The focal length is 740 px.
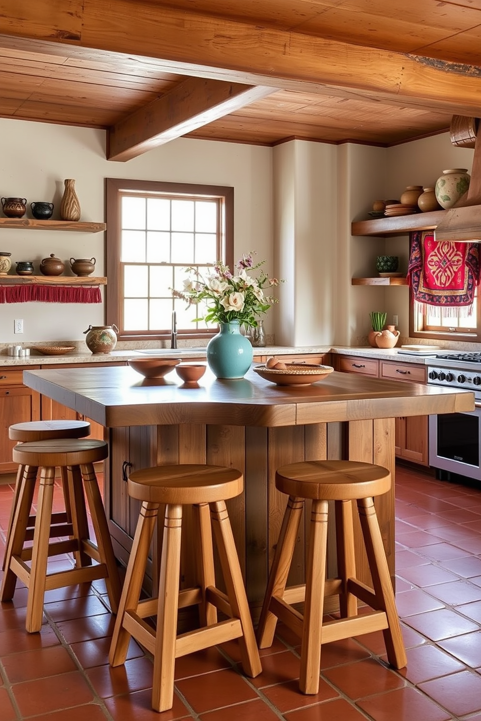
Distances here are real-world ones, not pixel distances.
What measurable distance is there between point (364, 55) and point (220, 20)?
79 centimetres

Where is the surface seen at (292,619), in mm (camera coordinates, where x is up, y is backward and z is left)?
(-951, -2707, -192)

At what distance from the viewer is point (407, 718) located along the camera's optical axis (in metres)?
2.38

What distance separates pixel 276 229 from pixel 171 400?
4.58 m

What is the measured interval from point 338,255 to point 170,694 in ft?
17.1

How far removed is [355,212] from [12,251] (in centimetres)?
313

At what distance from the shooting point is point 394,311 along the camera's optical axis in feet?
23.3

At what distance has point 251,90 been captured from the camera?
4.14 meters

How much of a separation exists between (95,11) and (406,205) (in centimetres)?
388

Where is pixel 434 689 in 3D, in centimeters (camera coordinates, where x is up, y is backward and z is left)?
(-115, -257, -68)

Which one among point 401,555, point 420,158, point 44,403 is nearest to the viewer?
point 401,555

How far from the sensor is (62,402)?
3.14m

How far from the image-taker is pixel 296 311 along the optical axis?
686cm

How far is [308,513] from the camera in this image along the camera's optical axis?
322 centimetres

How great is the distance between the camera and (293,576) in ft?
10.5

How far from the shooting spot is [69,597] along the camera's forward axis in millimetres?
3400

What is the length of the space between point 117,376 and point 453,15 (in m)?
2.32

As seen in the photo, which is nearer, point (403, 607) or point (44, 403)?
point (403, 607)

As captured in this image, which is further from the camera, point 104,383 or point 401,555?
point 401,555

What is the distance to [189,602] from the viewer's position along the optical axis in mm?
2889

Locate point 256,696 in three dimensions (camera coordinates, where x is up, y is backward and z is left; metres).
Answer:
(-1.16, -2.53, -0.05)

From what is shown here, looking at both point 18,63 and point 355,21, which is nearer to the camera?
point 355,21

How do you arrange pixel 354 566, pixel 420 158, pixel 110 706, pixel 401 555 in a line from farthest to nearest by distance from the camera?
pixel 420 158
pixel 401 555
pixel 354 566
pixel 110 706
